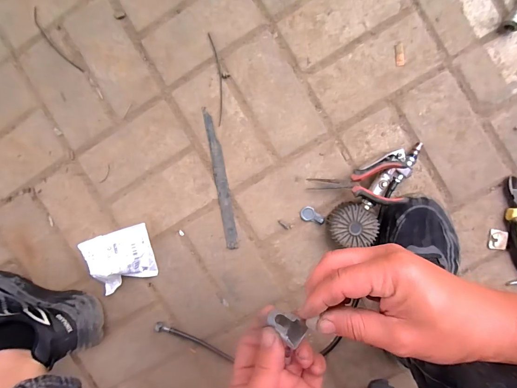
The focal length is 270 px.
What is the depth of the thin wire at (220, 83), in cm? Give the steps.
Endpoints: (209, 32), (220, 126)
Real size ≈ 15.2 cm
Size in the image = √((220 - 209)² + (126 - 32)²) = 95 px
Distance = focal length · real size / size in the image = 270 · 15.2 / 95 = 43.2 cm
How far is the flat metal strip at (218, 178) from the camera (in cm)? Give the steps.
Endpoints: (208, 112), (234, 249)
Real size ≈ 23.3 cm
Size in the image = √((234 - 208)² + (249 - 112)²) = 139 px
Distance = focal length · real size / size in the image = 270 · 23.3 / 139 = 45.3 cm
